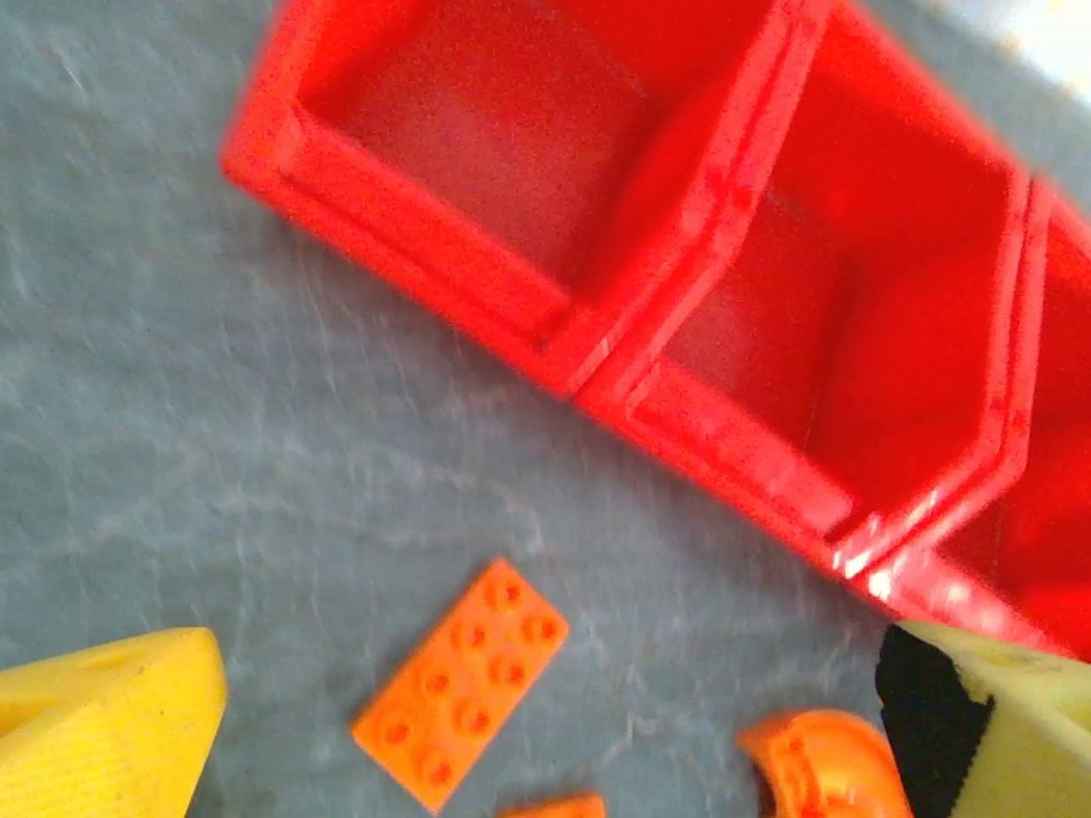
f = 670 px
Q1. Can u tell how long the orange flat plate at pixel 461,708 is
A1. 6.5 cm, roughly.

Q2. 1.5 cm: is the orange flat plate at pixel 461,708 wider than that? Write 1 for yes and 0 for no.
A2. 1

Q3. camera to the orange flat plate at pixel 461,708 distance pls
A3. It's roughly 18.8 cm from the lens.

